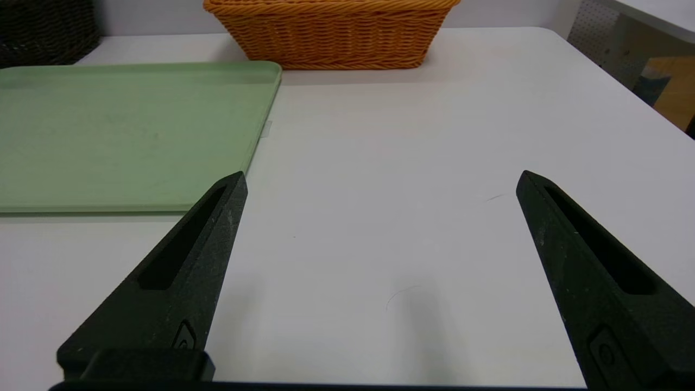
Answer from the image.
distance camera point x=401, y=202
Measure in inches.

10.5 inches

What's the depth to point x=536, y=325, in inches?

7.5 inches

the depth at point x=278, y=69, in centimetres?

43.7 centimetres

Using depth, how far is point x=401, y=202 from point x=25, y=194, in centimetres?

30.4 centimetres

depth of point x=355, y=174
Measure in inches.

11.6 inches

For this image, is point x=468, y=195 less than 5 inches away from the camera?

No

